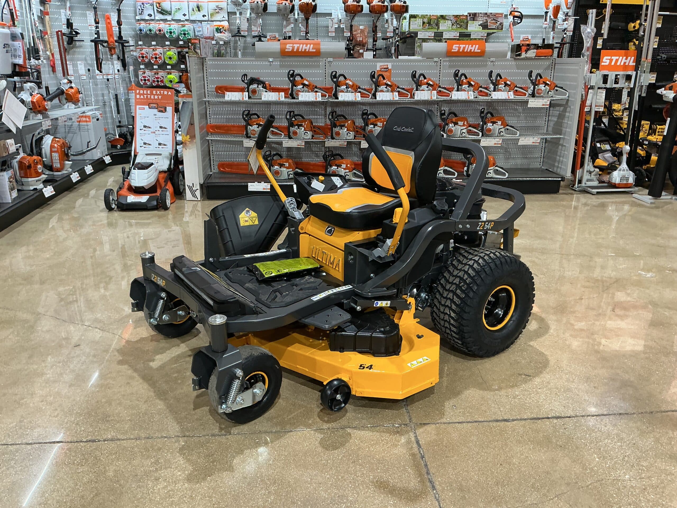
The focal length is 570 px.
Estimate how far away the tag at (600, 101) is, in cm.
604.5
